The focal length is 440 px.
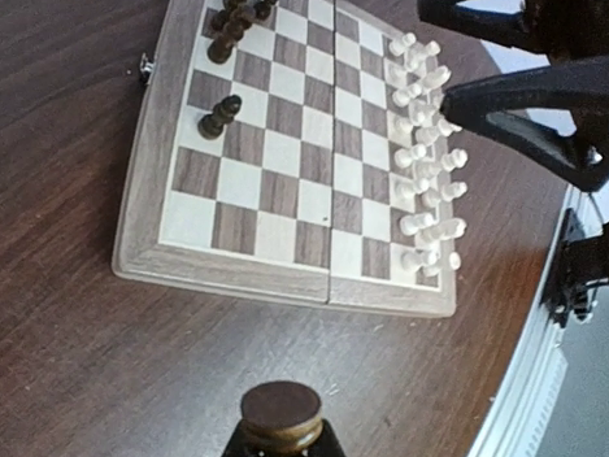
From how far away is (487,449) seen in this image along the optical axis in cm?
40.2

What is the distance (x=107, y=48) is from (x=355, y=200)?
0.218m

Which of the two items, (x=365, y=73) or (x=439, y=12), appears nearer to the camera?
(x=439, y=12)

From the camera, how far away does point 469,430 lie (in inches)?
15.44

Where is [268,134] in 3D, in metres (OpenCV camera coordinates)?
(-0.025, -0.066, 0.303)

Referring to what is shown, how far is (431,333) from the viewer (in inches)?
15.20

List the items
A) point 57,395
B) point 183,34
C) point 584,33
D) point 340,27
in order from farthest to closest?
point 340,27 > point 183,34 > point 57,395 > point 584,33

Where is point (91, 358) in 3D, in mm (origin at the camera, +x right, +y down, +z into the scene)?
(-125, 79, 231)

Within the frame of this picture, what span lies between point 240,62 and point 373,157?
132 millimetres

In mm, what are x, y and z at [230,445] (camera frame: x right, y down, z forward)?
(-14, 44, 80)

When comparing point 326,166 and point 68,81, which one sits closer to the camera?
point 68,81

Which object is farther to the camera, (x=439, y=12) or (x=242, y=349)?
(x=242, y=349)

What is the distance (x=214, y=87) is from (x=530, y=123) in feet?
0.690

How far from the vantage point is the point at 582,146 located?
0.506ft

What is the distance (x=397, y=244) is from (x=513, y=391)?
0.261 meters

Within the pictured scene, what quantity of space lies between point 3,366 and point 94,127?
16.2 centimetres

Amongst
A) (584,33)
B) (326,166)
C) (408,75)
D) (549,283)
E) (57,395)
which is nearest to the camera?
(584,33)

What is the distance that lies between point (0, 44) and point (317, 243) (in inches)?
10.47

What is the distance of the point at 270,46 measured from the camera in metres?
0.323

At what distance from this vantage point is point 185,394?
0.257 m

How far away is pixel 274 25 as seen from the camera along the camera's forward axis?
330 mm

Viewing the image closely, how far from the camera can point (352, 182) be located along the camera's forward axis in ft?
1.101

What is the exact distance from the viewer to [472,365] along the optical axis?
0.411m
